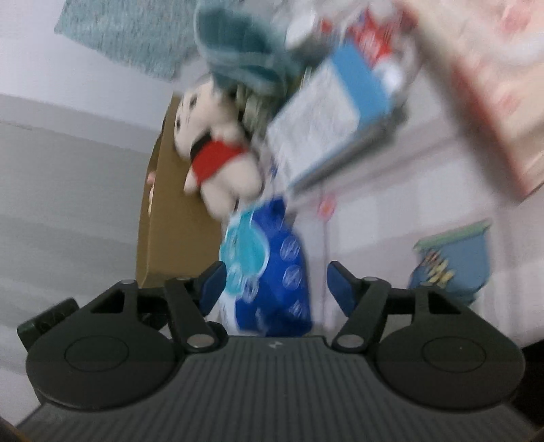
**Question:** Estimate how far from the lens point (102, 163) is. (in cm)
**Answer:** 135 centimeters

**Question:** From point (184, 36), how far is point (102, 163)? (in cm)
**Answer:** 99 centimeters

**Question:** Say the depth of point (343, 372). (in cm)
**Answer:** 4 centimeters

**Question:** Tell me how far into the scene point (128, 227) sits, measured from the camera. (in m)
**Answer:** 1.30 meters

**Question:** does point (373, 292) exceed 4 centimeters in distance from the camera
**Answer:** yes

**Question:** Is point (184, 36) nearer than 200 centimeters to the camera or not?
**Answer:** yes

